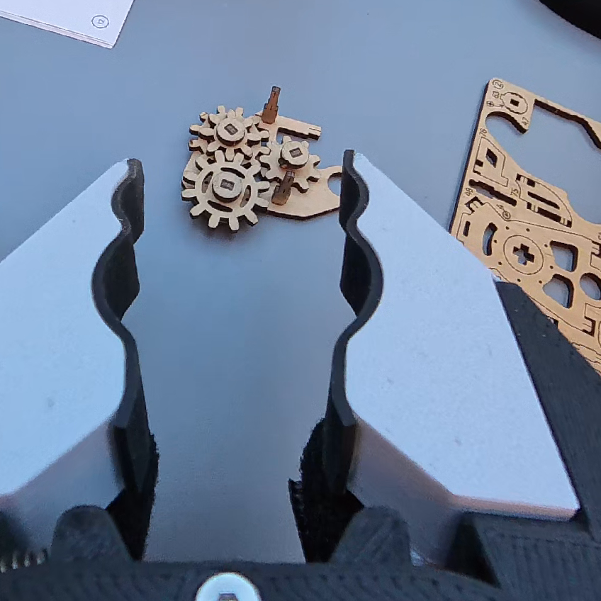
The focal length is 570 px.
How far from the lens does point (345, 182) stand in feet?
0.41

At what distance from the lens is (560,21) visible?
270mm

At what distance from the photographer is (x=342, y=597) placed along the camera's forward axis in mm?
56

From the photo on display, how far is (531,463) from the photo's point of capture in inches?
2.86

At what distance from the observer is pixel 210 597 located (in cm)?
5.6

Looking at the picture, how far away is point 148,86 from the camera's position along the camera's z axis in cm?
19.9

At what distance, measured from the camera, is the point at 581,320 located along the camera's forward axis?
21.4 cm

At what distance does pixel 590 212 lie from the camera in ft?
0.77
